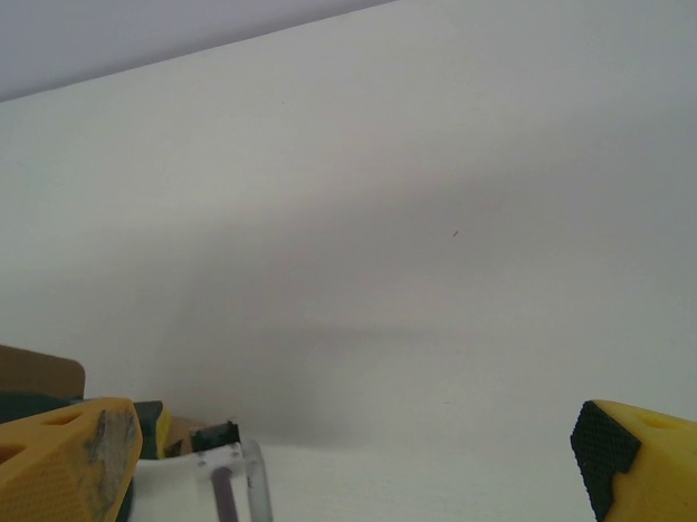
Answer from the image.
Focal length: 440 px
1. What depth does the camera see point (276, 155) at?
about 402 mm
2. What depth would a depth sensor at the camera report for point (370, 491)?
about 268 mm
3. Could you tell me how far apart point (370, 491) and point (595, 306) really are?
about 181 mm
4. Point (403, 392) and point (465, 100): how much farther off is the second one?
about 75 mm
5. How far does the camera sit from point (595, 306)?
about 268 mm
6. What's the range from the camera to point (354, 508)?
about 267 mm
